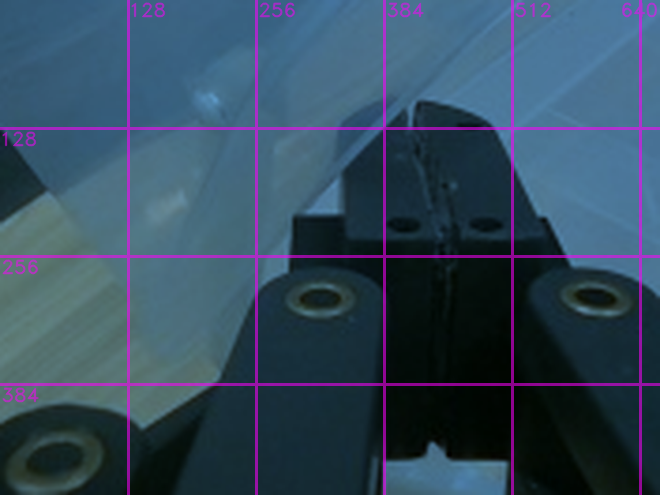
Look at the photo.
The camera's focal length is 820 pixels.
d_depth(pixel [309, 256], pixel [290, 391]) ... 3.0 cm
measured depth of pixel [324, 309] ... 8.1 cm
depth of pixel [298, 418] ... 6.3 cm
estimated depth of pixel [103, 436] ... 6.5 cm
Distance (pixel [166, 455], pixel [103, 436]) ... 0.8 cm
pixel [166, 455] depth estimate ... 7.1 cm
